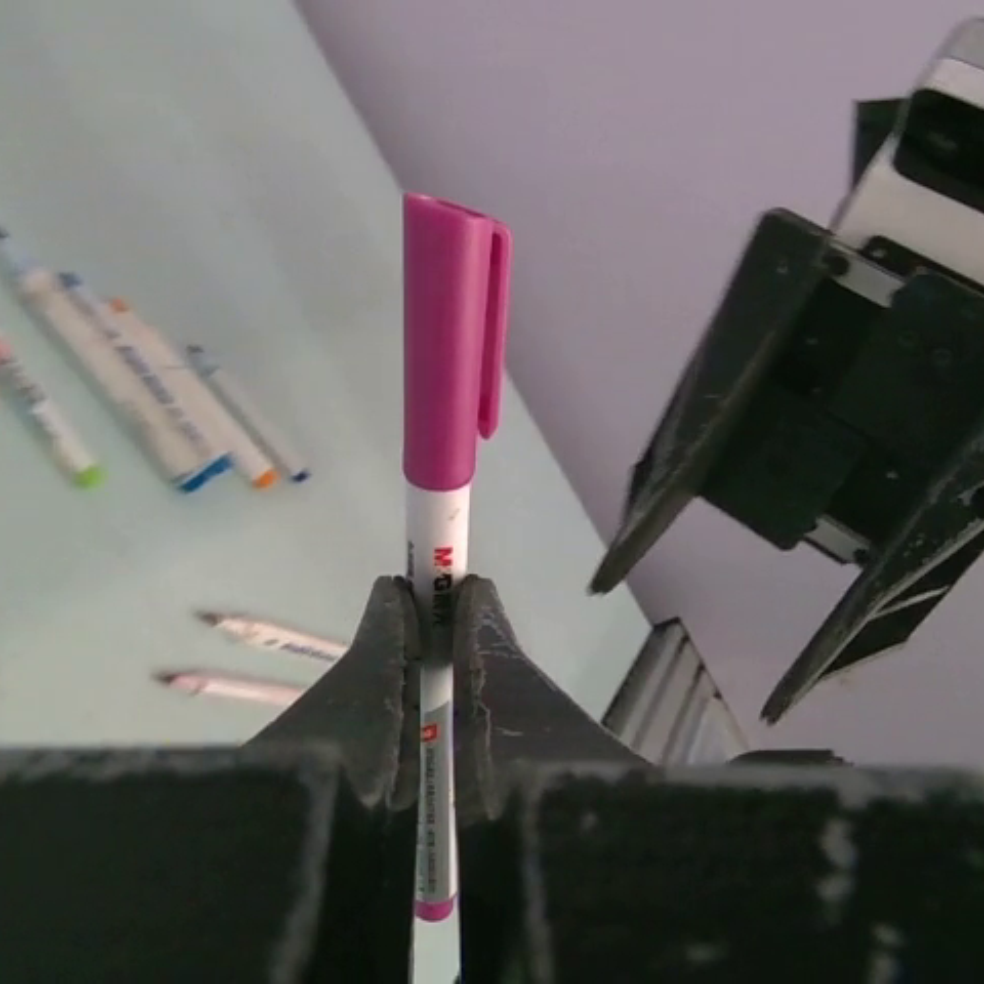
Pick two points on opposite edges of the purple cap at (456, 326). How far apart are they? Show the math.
Real span ≈ 3.9 cm
Opposite edges: (456, 205), (458, 486)
Span in pixels = sqrt((458 - 456)^2 + (486 - 205)^2) = 281 px
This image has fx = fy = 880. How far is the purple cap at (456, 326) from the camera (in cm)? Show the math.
Distance from the camera = focal length * real span / span in pixels = 880 * 3.9 / 281 = 12.2 cm
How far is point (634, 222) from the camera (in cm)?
70.1
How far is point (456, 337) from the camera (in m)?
0.119
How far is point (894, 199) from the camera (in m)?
0.249
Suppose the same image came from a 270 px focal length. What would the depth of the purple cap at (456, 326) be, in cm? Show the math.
Distance from the camera = focal length * real span / span in pixels = 270 * 3.9 / 281 = 3.7 cm
